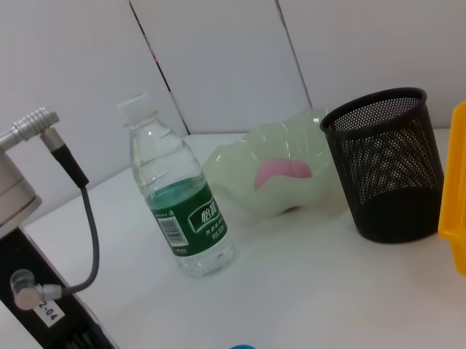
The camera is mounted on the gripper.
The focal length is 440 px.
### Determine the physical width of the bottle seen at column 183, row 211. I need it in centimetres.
5.9 cm

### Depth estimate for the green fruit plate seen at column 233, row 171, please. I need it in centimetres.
56.8 cm

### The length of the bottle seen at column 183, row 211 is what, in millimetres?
176 mm

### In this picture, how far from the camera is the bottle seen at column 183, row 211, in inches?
15.5 in

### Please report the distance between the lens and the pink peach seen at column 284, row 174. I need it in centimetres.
46.0 cm

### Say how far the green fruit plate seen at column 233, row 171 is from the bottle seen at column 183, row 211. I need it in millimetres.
183 mm

